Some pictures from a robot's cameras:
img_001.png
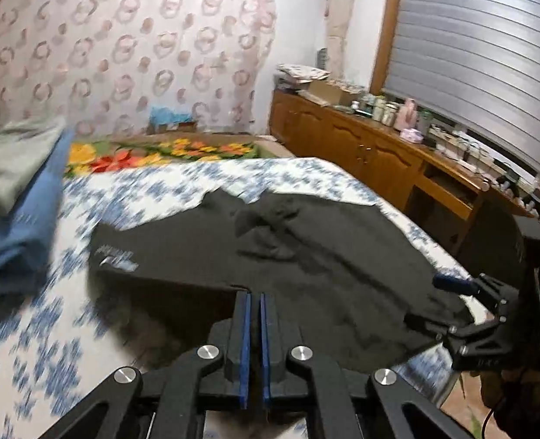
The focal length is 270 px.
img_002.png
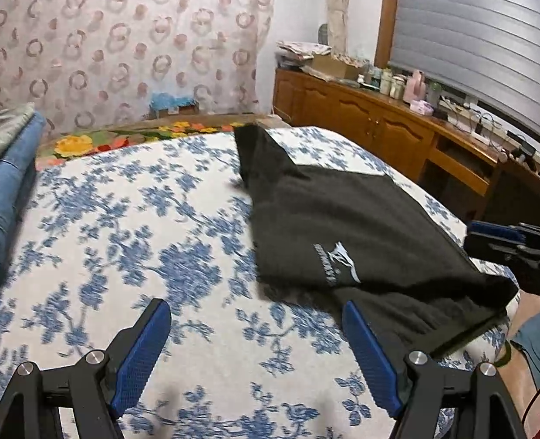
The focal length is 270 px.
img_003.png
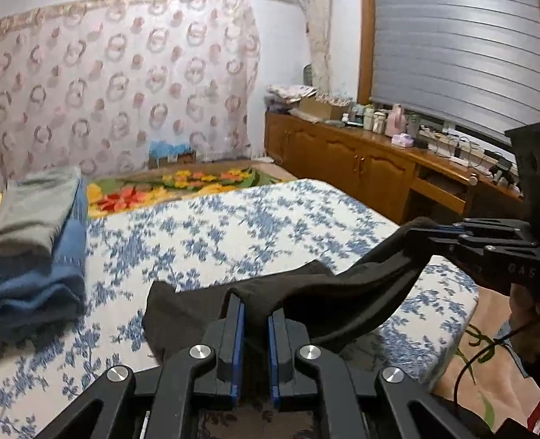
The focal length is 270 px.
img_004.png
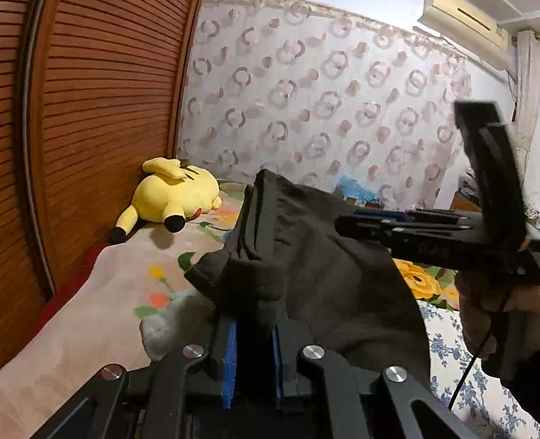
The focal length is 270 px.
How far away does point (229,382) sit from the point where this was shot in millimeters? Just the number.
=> 66
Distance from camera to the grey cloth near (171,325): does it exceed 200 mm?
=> no
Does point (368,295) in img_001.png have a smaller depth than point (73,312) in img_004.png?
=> yes
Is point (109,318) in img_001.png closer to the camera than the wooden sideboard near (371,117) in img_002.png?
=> yes
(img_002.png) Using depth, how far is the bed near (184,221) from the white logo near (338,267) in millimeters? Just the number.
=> 149
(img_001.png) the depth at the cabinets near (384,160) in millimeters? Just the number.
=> 1499
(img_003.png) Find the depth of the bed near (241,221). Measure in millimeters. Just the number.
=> 470
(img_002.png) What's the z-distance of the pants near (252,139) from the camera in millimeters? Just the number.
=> 301
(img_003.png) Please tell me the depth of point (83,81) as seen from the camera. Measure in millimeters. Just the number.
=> 1469
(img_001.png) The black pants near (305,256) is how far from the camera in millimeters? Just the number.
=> 302
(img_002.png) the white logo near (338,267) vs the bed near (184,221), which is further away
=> bed
